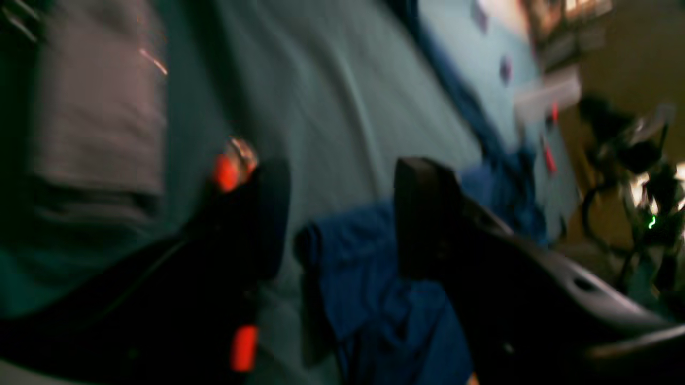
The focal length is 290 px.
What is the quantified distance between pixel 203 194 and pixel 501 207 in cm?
50.1

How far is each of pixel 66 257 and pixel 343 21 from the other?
328 millimetres

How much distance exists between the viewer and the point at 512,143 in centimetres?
69.9

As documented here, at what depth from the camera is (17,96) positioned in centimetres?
13.8

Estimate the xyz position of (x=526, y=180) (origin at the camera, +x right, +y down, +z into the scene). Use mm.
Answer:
(397, -33, 644)

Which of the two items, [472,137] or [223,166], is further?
[472,137]

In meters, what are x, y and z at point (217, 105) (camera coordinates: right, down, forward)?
(-0.094, -0.065, 0.208)

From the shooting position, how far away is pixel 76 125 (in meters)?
0.141

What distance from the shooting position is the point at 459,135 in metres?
0.496

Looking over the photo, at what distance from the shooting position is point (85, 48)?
0.480 feet

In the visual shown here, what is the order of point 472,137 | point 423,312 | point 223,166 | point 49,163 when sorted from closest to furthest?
point 49,163, point 223,166, point 423,312, point 472,137

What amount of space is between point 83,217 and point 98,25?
101mm

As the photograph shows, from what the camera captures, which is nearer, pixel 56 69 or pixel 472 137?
pixel 56 69

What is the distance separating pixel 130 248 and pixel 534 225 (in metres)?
0.688

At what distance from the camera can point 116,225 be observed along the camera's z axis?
0.156 m

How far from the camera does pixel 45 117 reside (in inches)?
5.33

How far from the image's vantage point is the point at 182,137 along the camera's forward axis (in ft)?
0.618

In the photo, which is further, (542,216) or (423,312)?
(542,216)

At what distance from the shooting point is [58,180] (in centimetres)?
13.6

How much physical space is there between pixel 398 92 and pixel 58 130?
1.117ft

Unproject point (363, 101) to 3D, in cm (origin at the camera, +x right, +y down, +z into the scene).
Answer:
(1.7, -10.7, 32.9)

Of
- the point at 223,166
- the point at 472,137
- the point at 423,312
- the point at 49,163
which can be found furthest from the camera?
the point at 472,137

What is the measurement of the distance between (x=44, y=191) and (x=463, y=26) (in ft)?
2.451
